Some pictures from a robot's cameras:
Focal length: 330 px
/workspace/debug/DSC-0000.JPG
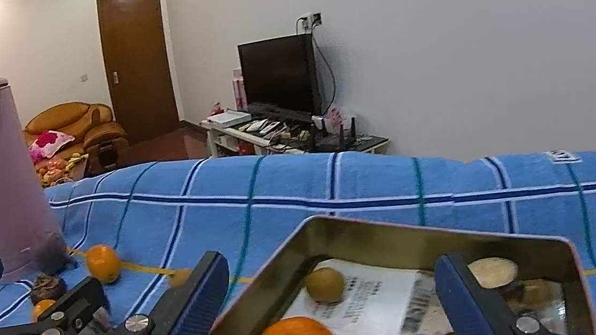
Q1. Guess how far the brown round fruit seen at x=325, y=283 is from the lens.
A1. I'd estimate 0.219 metres.

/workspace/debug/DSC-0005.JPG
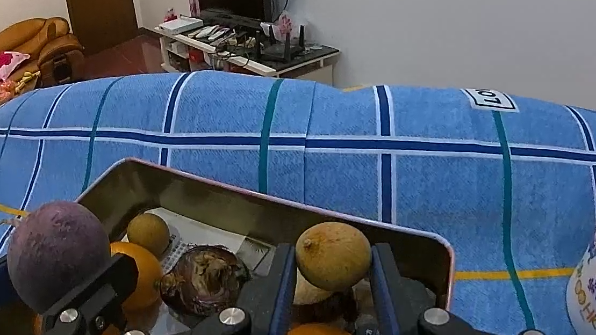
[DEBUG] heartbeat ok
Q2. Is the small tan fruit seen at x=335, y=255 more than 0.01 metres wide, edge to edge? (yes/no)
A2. yes

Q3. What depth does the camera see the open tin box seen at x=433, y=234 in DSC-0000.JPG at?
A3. 0.222 metres from the camera.

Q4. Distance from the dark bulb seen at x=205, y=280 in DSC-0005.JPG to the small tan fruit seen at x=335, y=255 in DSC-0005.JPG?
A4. ~0.070 metres

